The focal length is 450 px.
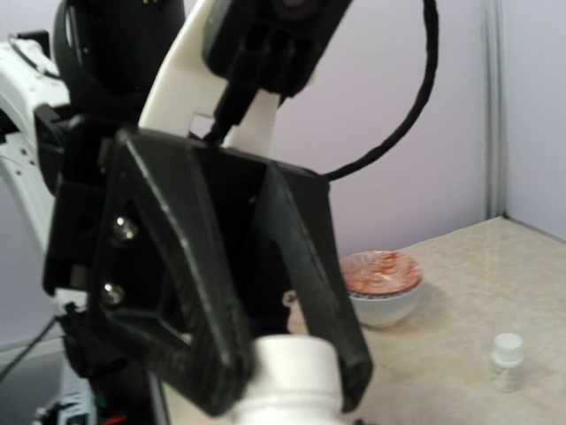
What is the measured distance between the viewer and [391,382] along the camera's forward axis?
0.49 meters

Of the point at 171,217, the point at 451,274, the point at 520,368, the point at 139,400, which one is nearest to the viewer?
the point at 171,217

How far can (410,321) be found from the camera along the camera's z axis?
59.1 centimetres

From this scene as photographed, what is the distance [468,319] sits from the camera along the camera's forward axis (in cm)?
57.6

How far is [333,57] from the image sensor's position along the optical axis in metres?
0.71

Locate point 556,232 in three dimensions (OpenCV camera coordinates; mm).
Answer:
(534, 38, 784)

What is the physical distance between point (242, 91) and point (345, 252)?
0.70 metres

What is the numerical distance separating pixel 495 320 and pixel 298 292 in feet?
1.78

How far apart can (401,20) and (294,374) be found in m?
0.78

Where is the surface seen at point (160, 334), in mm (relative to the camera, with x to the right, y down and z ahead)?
(-31, 32, 114)

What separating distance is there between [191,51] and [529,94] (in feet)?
2.70

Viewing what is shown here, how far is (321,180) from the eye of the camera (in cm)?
15.4

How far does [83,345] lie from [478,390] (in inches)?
16.58

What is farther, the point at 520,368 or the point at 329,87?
the point at 329,87

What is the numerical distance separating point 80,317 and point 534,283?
0.62 m

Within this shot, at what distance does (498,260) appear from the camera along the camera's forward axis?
70.9 cm

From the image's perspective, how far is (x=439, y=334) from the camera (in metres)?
0.56

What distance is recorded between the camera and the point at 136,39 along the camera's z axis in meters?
0.19

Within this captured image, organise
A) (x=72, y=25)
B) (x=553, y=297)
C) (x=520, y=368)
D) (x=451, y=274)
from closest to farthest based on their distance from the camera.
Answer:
(x=72, y=25) < (x=520, y=368) < (x=553, y=297) < (x=451, y=274)

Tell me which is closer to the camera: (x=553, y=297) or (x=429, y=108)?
(x=553, y=297)

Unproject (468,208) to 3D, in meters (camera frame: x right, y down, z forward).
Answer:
(0.403, -0.009, 0.916)

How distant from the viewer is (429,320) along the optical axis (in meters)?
0.59

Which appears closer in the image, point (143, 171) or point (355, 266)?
point (143, 171)
